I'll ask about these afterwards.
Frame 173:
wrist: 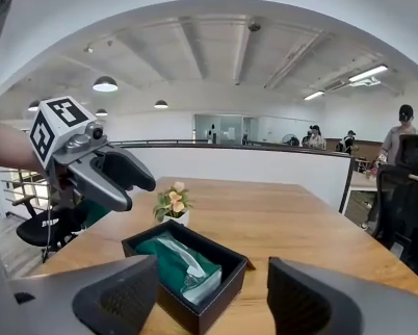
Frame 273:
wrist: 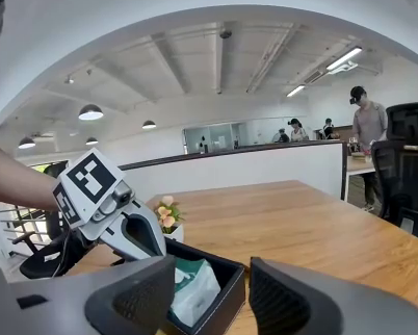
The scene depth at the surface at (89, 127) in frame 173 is 0.2 m.
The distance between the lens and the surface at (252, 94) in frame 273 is 5.8 m.
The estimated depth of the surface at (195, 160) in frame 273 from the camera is 1.1 m.
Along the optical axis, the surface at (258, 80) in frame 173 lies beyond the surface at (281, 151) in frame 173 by 4.5 m.
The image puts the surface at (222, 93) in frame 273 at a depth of 5.9 m.
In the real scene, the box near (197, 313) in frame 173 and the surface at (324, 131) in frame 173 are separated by 7.7 m, point to point.
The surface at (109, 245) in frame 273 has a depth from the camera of 0.2 m.
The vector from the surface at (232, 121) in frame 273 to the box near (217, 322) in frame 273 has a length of 6.3 m.
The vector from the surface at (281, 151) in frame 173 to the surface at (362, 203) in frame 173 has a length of 3.5 m.
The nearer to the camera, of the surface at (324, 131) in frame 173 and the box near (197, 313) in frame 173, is the box near (197, 313) in frame 173.
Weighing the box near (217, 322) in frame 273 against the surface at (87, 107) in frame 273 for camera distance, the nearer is the box near (217, 322) in frame 273.
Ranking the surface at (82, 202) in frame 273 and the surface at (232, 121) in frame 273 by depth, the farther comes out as the surface at (232, 121) in frame 273.
